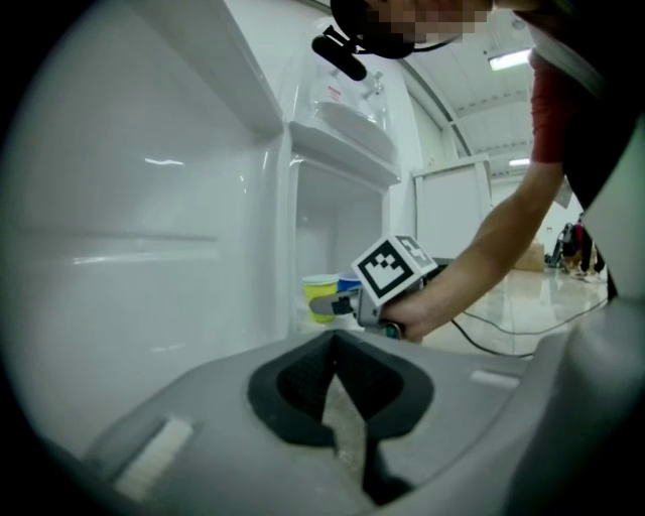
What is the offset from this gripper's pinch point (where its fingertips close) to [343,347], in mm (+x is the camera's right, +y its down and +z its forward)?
(1, 7, -19)

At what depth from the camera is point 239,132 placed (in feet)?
0.427

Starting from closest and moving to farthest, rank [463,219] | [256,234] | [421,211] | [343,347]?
[343,347]
[256,234]
[463,219]
[421,211]

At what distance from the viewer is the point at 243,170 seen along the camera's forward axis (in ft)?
0.475

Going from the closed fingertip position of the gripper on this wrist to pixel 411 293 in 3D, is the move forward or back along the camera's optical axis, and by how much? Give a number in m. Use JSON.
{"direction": "forward", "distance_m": 0.064}

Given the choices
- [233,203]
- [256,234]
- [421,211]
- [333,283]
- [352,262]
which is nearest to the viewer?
[233,203]

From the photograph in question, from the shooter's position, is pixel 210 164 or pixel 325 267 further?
pixel 325 267

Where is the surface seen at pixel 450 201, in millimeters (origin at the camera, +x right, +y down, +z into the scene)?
(780, -350, 792)

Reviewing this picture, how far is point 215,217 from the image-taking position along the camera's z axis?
4.59 inches

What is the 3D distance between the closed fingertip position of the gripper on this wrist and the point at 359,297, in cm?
8.5

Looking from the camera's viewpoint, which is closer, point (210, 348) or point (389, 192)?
point (210, 348)

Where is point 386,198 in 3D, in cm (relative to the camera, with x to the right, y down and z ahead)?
(14.5, -14.6, 36.0)

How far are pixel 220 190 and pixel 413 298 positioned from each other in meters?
0.241

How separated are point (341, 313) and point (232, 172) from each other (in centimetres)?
22.9

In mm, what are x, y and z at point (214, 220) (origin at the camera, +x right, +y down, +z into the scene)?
(-103, -32, 116)

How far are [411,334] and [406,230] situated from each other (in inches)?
37.24

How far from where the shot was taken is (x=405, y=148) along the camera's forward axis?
1004 millimetres

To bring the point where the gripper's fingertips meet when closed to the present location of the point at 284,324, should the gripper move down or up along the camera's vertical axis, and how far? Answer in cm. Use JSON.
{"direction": "down", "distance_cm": 3.1}

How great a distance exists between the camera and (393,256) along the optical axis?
162 mm

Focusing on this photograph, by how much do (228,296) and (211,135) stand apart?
6.05 inches

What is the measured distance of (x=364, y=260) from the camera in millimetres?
183

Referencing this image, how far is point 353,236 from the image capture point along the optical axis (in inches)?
16.51

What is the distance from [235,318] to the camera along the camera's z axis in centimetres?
13.5

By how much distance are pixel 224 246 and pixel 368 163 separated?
299 mm

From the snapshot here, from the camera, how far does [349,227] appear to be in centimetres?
42.8

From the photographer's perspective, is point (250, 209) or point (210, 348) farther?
point (250, 209)

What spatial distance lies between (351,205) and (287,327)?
354mm
